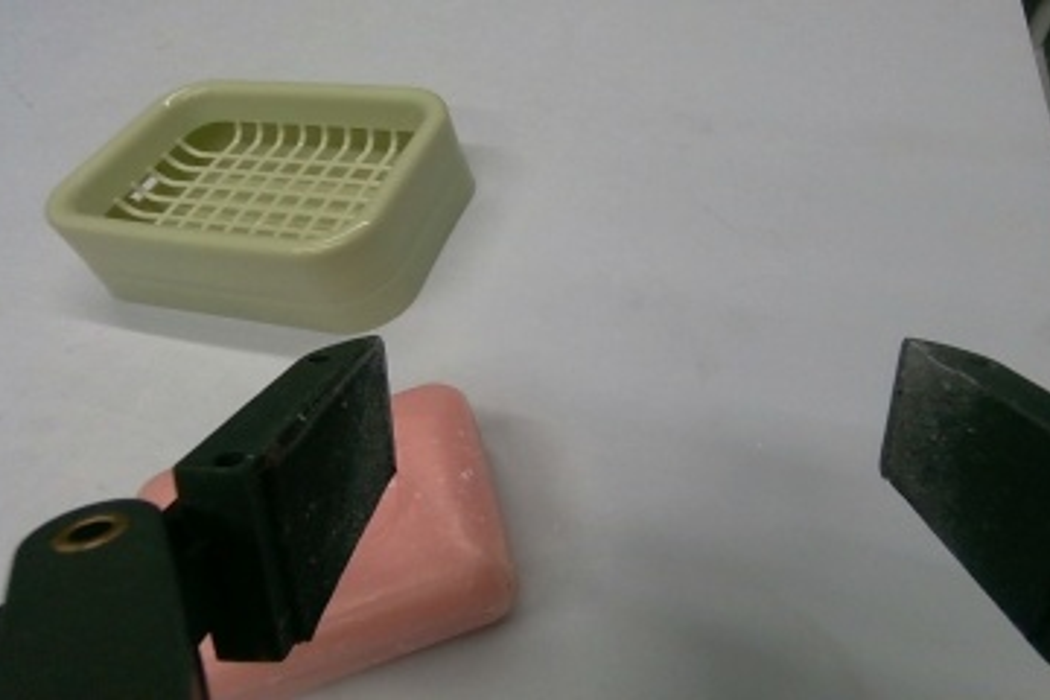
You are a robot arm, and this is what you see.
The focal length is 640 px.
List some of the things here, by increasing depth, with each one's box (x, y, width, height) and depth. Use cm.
- pink soap bar: [201, 385, 315, 315], 12.3 cm
- green plastic soap dish: [47, 82, 425, 250], 21.3 cm

